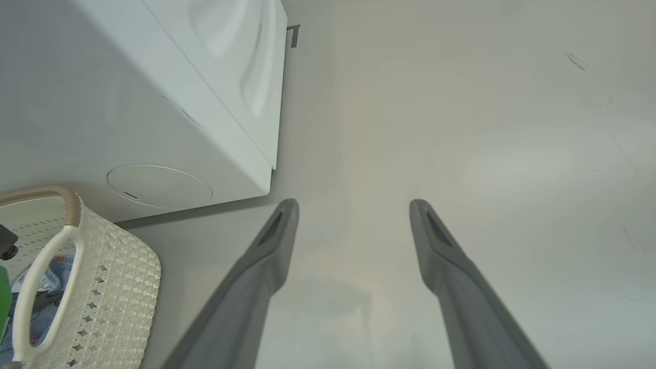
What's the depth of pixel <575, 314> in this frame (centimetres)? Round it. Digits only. 23
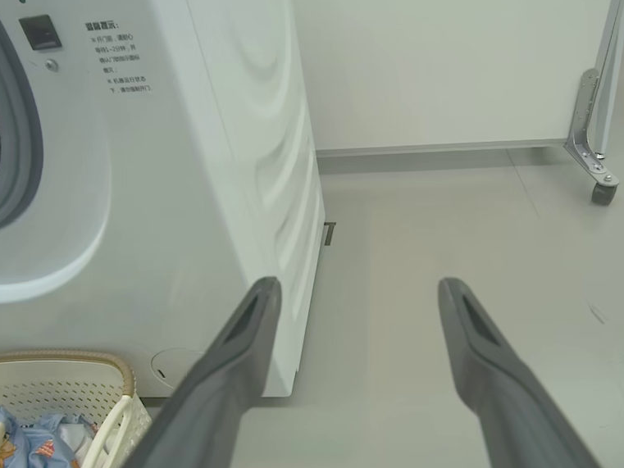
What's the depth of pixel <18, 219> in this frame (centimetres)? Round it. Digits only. 39
